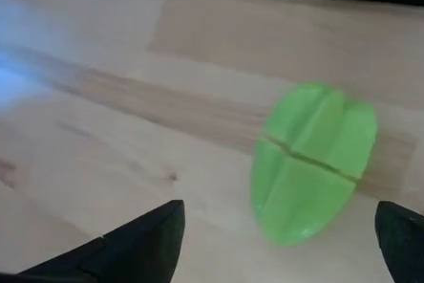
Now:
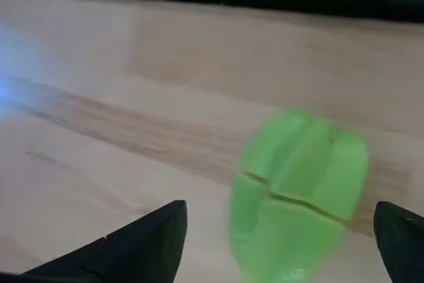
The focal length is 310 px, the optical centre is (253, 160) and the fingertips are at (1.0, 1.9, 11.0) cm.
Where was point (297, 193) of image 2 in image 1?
[313, 157]
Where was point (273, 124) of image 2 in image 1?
[293, 93]
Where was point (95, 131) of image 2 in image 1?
[122, 105]
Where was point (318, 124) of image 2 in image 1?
[334, 93]
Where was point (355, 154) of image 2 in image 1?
[366, 121]
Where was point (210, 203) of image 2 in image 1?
[232, 169]
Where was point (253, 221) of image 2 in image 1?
[272, 183]
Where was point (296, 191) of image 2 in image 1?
[312, 155]
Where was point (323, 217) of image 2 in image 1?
[336, 178]
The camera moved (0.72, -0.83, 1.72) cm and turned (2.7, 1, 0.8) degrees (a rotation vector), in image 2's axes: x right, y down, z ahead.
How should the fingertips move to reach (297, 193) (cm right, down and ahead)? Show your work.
Match in image 1: (313, 157)
Lens distortion: small
Corrected for the turn = (313, 157) rotated by (-2.7, -1, -0.8) degrees = (307, 171)
Parallax in y = 171 - 193 = -22 px
Pixels from centre = 171 - 160 = 11 px
Depth = (focal length * move down - pixels from centre * move ahead) / parallax = (310 * (-0.83) - 11 * 1.72) / (-22) = (-257.3 - 18.92) / (-22) = -276.22 / (-22) = 12.6 cm
Right of the camera = (x - centre x) * depth / focal length = (297 - 253) * 12.6 / 310 = 1.8 cm
Down from the camera = (y - centre y) * depth / focal length = (193 - 160) * 12.6 / 310 = 1.3 cm
From the fingertips = (right, down, depth) - fingertips = (1.8, 1.3, 12.6) - (1.0, 1.9, 11.0) = (0.8, -0.6, 1.6) cm
Is that point where the fingertips would close? no
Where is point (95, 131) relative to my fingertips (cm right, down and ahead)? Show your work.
Match in image 1: (122, 105)
Lens distortion: small
Corrected for the turn = (122, 105) rotated by (-2.7, -1, -0.8) degrees = (116, 121)
Parallax in x = 116 - 95 = 21 px
Pixels from centre = 116 - 253 = -137 px
Depth = (focal length * move right - pixels from centre * move ahead) / parallax = (310 * 0.72 - (-137) * 1.72) / 21 = (223.2 - (-235.64)) / 21 = 458.84 / 21 = 21.8 cm
Right of the camera = (x - centre x) * depth / focal length = (95 - 253) * 21.8 / 310 = -11.1 cm
Down from the camera = (y - centre y) * depth / focal length = (131 - 160) * 21.8 / 310 = -2.0 cm
From the fingertips = (right, down, depth) - fingertips = (-11.1, -2.0, 21.8) - (1.0, 1.9, 11.0) = (-12.1, -3.9, 10.8) cm
Is that point where the fingertips would close? no
